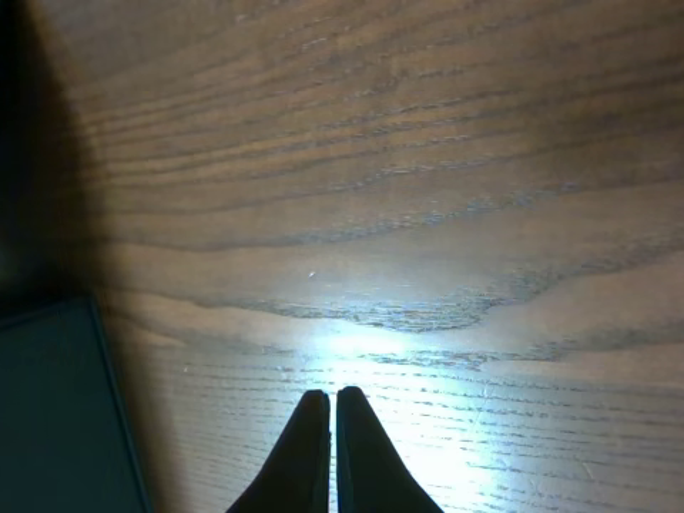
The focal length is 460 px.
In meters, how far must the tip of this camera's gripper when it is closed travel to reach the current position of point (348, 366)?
0.09

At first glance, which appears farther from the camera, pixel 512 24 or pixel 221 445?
pixel 221 445

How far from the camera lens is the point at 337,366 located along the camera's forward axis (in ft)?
0.61

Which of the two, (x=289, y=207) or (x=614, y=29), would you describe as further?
(x=289, y=207)

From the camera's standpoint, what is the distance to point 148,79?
19.3 centimetres

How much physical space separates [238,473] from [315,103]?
17.5 centimetres

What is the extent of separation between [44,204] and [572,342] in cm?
25.5

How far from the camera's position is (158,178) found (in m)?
0.20

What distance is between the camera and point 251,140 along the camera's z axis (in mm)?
179

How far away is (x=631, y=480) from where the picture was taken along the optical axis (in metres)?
0.15

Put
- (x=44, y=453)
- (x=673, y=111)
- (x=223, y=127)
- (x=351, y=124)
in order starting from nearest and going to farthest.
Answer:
(x=673, y=111)
(x=351, y=124)
(x=223, y=127)
(x=44, y=453)

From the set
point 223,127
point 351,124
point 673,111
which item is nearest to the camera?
point 673,111

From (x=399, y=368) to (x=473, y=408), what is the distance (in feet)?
0.10

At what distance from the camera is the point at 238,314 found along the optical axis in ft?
0.66

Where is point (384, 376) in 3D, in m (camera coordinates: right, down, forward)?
(0.016, 0.046, 0.177)

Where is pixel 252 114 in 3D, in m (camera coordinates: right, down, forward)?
(-0.034, -0.054, 0.176)

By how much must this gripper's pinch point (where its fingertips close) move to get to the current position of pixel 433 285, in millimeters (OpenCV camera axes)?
(35, -24, 66)

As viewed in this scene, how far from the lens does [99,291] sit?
23.6 cm

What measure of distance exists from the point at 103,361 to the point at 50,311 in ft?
0.12

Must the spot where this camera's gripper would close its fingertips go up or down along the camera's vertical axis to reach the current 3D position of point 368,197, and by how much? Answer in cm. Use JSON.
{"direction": "up", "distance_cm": 5.5}

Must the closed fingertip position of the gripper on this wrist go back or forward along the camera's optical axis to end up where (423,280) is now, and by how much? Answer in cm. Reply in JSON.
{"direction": "forward", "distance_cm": 6.7}

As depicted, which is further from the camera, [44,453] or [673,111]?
[44,453]

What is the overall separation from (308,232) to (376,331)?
45 millimetres

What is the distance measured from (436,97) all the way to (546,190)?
4.4 centimetres

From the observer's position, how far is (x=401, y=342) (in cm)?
17.1

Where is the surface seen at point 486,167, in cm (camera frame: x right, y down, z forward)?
(4.5, -2.8, 14.5)

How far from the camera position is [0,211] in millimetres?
258
